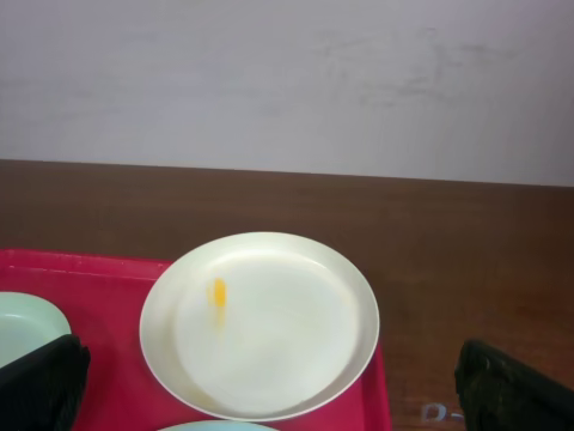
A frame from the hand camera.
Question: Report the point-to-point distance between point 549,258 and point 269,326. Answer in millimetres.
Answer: About 325 millimeters.

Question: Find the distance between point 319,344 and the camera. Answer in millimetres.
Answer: About 307 millimeters.

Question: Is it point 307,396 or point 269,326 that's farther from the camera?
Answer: Point 269,326.

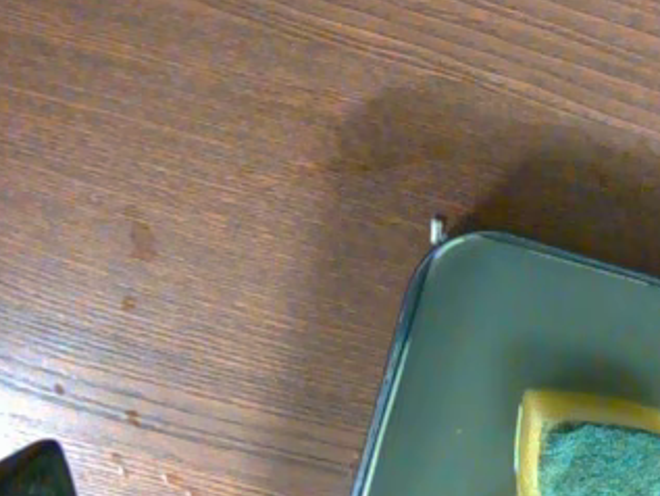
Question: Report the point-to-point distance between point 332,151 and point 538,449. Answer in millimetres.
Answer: About 131 millimeters.

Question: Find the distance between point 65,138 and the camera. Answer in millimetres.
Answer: About 262 millimeters.

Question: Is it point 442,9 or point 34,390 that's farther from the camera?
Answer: Point 34,390.

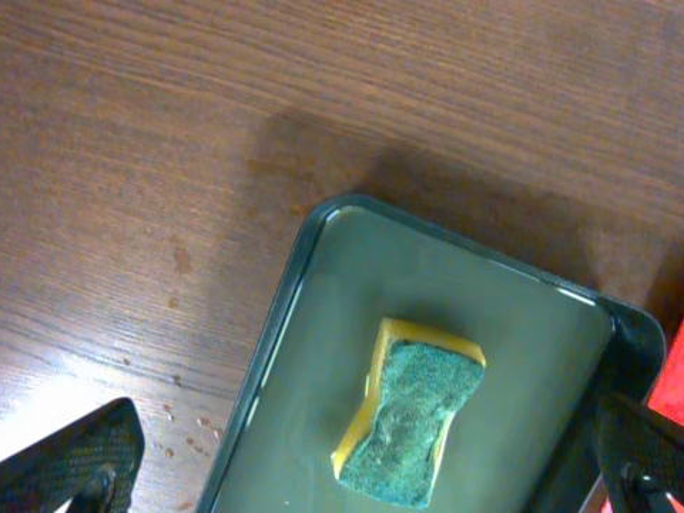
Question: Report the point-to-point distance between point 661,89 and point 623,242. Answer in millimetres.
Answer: About 83 millimeters.

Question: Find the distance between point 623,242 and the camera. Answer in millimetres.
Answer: About 246 millimeters.

